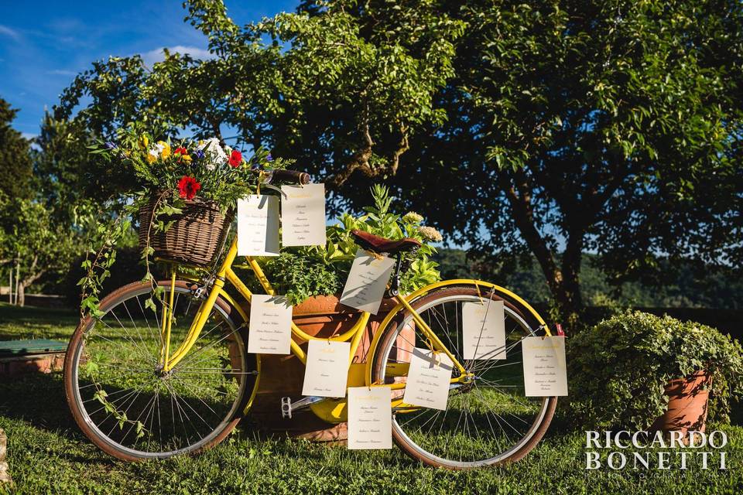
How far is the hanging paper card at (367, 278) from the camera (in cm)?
268.4
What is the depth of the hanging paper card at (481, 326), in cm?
272.7
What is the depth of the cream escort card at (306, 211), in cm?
268.9
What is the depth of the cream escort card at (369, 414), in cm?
257.2
